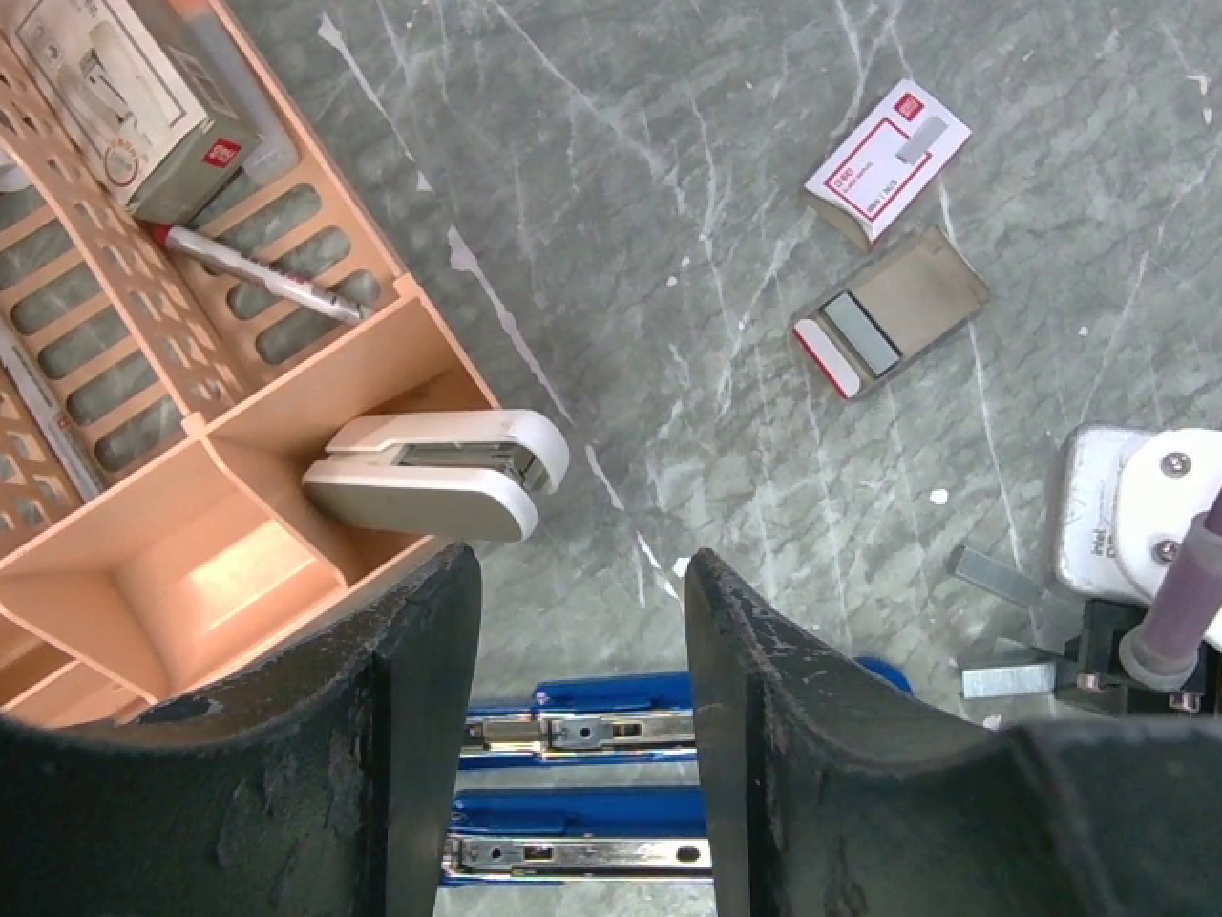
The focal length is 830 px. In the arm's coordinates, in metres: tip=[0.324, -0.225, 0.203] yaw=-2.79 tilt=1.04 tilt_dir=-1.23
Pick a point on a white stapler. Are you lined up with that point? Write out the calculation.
White stapler: pixel (440, 472)
Going straight down, the gripper lands at: (592, 579)
Offset right in the picture ≈ -0.050 m
Offset up in the picture ≈ 0.032 m
Picture right, in the arm's axes = (cos(yaw), sin(yaw)) = (cos(-2.79), sin(-2.79)) = (-0.939, -0.344)
Picture up, in the arm's axes = (-sin(yaw), cos(yaw)) = (0.344, -0.939)
Move = offset right × picture right + offset up × picture up = -0.050 × (-0.939, -0.344) + 0.032 × (0.344, -0.939) = (0.058, -0.013) m
Target = tip + move = (0.324, -0.225) + (0.058, -0.013) = (0.382, -0.238) m
Distance to move = √(0.058² + (-0.013)²) = 0.059 m
Lined up (within 0.02 m)? 0.059 ≥ 0.02, so no
